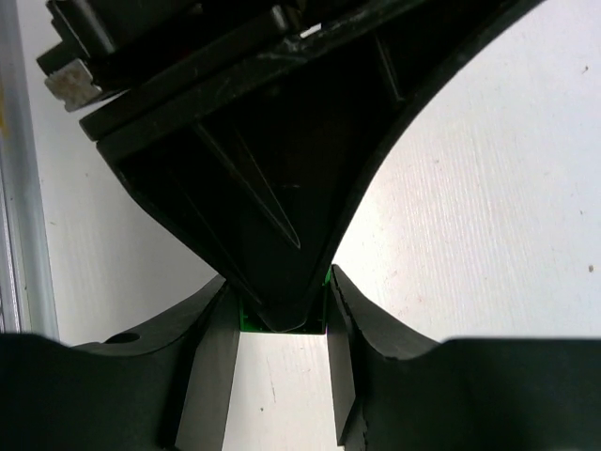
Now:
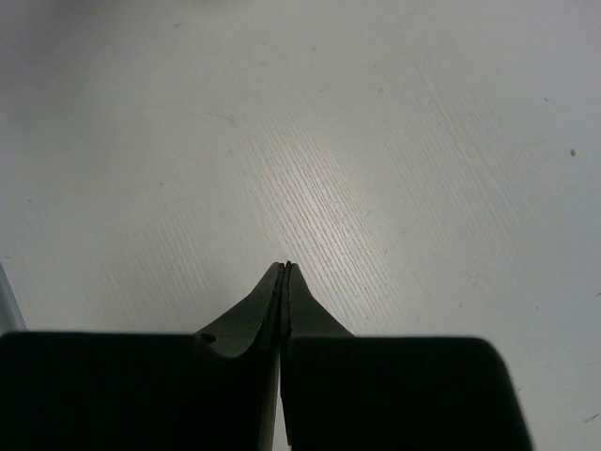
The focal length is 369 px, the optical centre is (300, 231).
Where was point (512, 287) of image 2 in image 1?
hidden
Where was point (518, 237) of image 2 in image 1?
[520, 332]
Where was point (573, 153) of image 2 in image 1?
[591, 269]
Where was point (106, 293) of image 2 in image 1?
[135, 282]
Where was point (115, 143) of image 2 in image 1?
hidden
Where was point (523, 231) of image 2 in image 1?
[526, 328]
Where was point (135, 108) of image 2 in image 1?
hidden
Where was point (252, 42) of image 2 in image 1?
hidden
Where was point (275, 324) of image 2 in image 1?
on the gripper
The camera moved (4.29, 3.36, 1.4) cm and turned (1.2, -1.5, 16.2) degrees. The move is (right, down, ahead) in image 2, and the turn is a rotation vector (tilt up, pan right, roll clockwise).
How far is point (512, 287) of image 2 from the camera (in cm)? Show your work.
Match in image 1: hidden, so can't triangulate
Depth ≈ 31.1 cm
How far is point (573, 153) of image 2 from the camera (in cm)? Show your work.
Match in image 1: (591, 269)
Lens distortion: small
With the camera's turn undone = (591, 269) rotated by (-1.2, 1.5, -16.2) degrees = (607, 192)
Parallax in y = 192 − 153 = 39 px
Pixels from centre = 192 − 231 = -39 px
Depth = (focal length × move down − pixels from centre × move ahead) / parallax = (369 × 3.36 − (-39) × 1.4) / 39 = (1239.84 − (-54.6)) / 39 = 1294.44 / 39 = 33.2 cm
